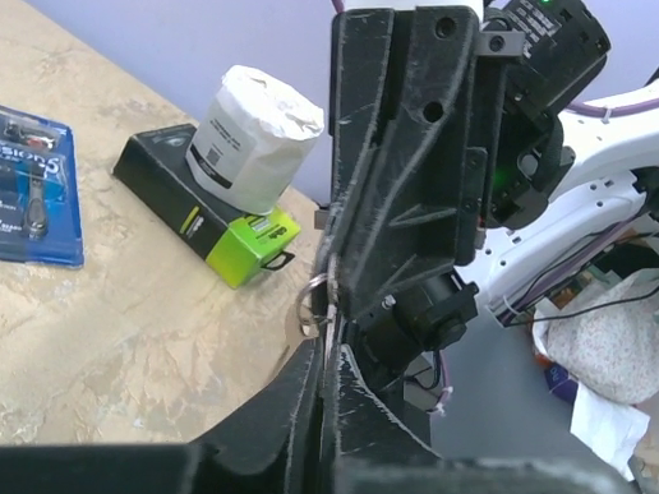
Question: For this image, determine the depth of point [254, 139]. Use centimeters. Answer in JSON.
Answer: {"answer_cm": 47.9}

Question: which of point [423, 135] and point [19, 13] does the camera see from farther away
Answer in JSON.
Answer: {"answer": "point [19, 13]"}

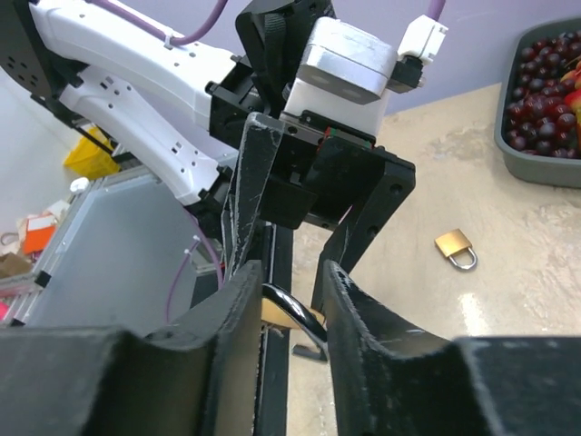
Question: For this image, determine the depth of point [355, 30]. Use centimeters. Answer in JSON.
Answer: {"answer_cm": 15.9}

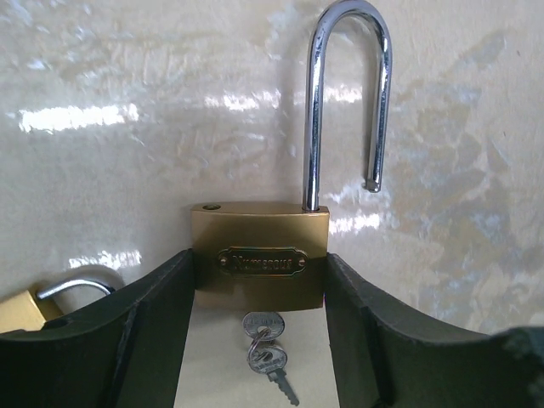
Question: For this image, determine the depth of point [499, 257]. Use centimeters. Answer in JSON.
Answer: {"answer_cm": 18.8}

